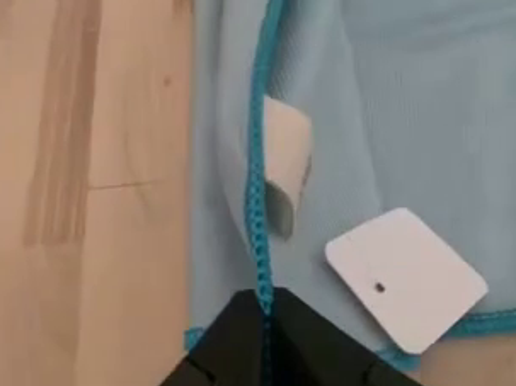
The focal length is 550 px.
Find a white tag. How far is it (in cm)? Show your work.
Pixel: (416, 284)
Endpoints: (364, 223), (452, 325)
Apparent span = √((452 − 364)² + (325 − 223)²) = 135 px
Actual span ≈ 4.0 cm
Distance = focal length × actual span / apparent span = 550 × 4.0 / 135 = 16.3 cm
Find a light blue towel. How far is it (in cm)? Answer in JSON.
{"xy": [503, 50], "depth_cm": 18.4}
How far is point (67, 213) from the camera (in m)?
0.22
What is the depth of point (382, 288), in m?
0.17
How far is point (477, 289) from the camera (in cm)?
16.2
